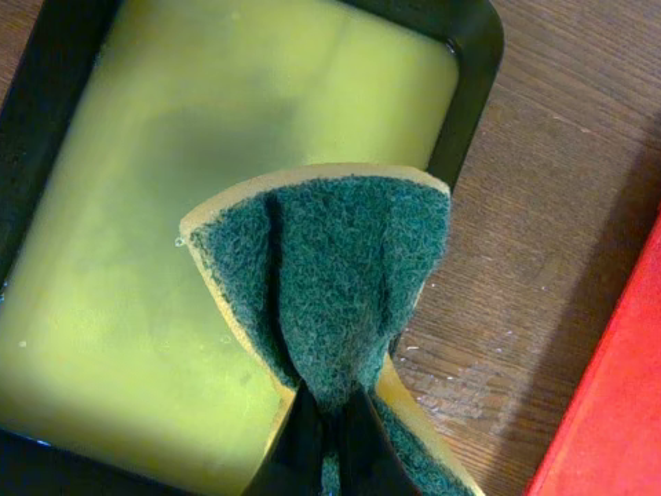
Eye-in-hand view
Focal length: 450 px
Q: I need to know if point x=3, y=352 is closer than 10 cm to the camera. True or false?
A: false
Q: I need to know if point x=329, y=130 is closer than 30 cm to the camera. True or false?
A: true
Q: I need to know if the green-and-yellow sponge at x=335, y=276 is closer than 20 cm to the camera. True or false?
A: true
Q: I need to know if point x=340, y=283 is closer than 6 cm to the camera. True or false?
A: false
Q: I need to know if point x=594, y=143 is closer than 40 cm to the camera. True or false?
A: true
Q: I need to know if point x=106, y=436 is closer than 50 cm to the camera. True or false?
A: true
